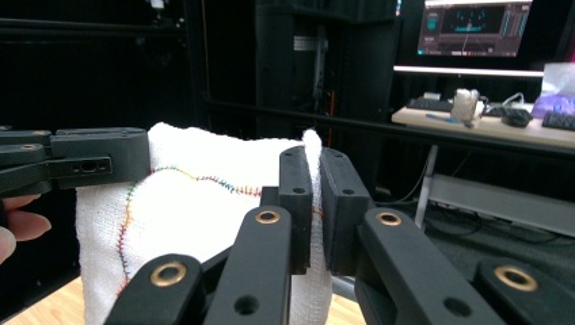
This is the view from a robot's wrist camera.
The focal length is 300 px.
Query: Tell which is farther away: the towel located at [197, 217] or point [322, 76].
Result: point [322, 76]
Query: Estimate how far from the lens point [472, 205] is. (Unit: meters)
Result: 1.441 m
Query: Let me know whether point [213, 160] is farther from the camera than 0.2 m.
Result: nope
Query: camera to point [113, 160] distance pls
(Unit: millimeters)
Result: 144 mm
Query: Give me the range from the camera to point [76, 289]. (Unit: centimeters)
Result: 48.5 cm
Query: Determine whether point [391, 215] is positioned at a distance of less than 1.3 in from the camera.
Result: nope
